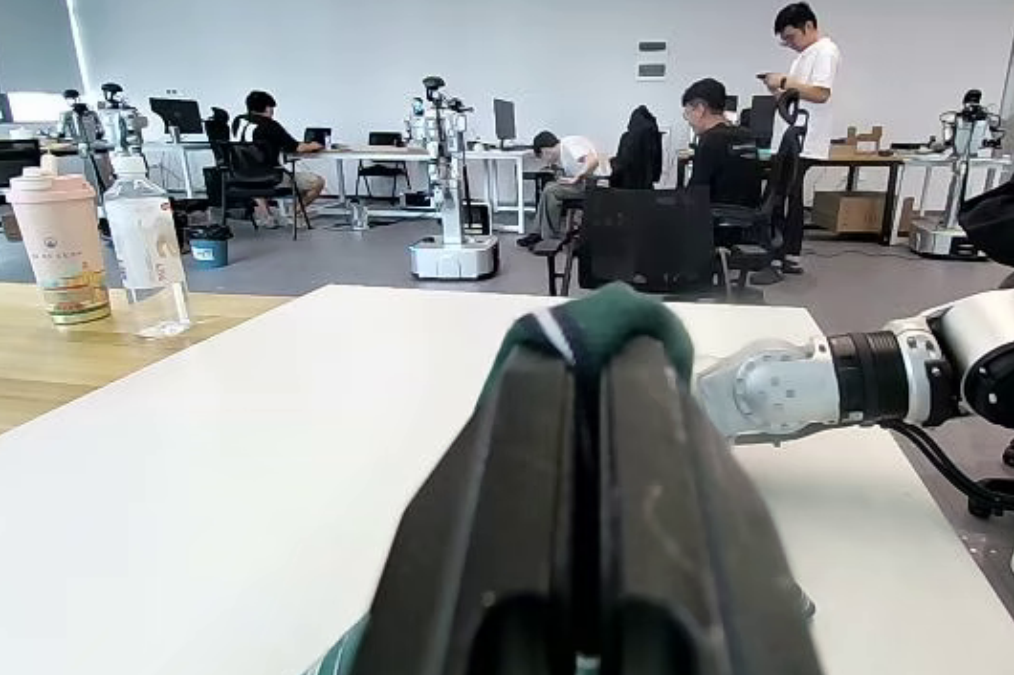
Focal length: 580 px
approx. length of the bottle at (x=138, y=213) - 8 inches
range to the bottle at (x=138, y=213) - 25 inches
